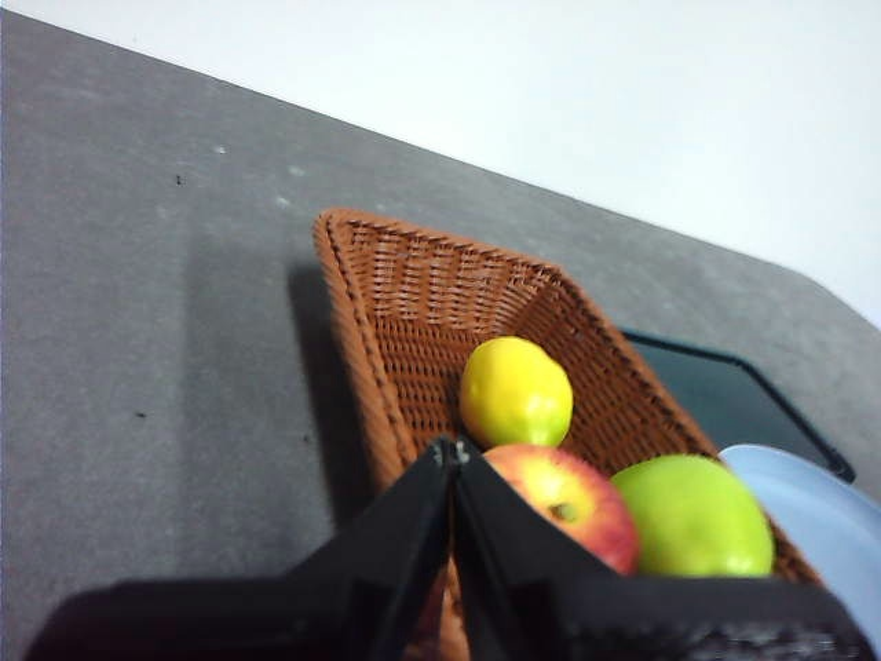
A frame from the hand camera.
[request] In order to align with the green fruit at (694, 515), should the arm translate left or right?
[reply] It's right for the green fruit at (694, 515).
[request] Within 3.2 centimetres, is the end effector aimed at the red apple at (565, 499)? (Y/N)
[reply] N.
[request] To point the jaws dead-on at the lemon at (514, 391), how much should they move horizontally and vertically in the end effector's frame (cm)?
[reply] To line the gripper up with the lemon at (514, 391) in its own frame, it should move 3.1 centimetres right and 6.2 centimetres down.
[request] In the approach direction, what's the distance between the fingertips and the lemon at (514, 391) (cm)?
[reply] I'd say 15.8 centimetres.
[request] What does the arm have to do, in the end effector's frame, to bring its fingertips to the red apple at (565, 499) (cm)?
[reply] Shift 4.1 centimetres right, 6.3 centimetres down and 7.4 centimetres forward.
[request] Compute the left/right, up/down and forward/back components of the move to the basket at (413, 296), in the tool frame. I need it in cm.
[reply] Measured from the fingertips in the gripper frame, the basket at (413, 296) lies 2.5 centimetres left, 5.1 centimetres down and 27.7 centimetres forward.
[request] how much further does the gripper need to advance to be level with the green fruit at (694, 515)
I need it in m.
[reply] Still 0.089 metres.
